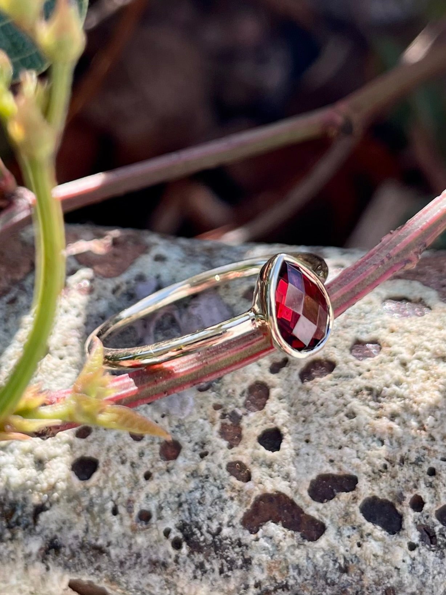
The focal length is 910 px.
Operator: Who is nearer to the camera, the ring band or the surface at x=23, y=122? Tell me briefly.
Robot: Pretty sure it's the surface at x=23, y=122.
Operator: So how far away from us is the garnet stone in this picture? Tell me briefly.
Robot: Maybe 81 mm.
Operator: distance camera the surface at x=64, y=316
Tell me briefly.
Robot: Roughly 88 mm from the viewpoint.
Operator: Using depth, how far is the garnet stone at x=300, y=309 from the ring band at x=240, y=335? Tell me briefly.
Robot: My estimate is 6 mm.
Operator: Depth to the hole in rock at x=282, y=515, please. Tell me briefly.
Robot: 77 mm, roughly.
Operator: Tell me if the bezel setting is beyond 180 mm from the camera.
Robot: No
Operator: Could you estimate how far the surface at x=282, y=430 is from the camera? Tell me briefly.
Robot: The camera is 81 mm from the surface at x=282, y=430.
